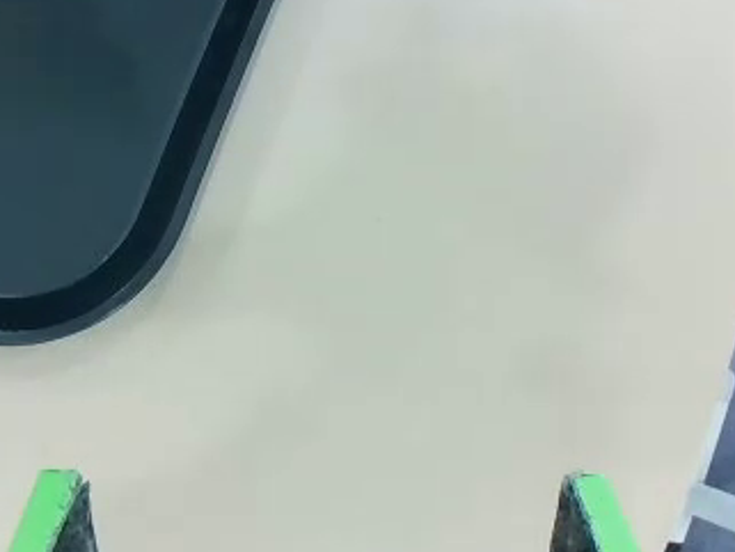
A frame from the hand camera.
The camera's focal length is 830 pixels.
Where along the depth axis is pixel (184, 273), counting from the camera?
Approx. 0.27 metres.

whats closer to the camera pixel (591, 248) or pixel (234, 477)
Pixel (234, 477).

How far from the camera would you say pixel (193, 408) is?
Approx. 0.27 metres.

Quick sanity check: pixel (697, 511) more than 0.63 metres out from the camera?
Yes.

What's the 3D distance pixel (697, 511) to pixel (323, 88)?
Approx. 1.36 metres.

